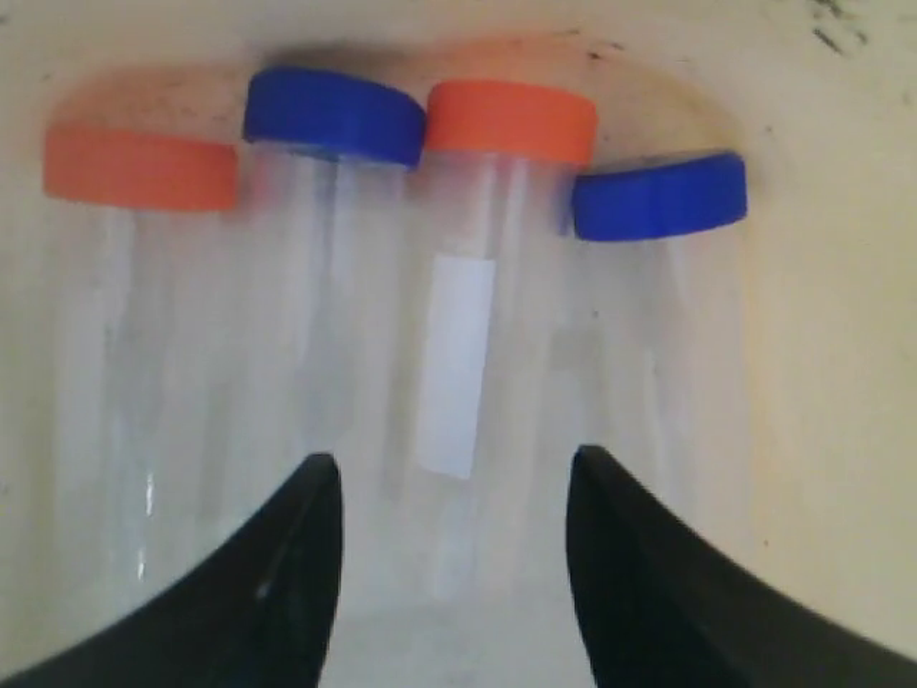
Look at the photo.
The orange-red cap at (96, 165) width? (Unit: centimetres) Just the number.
1.4
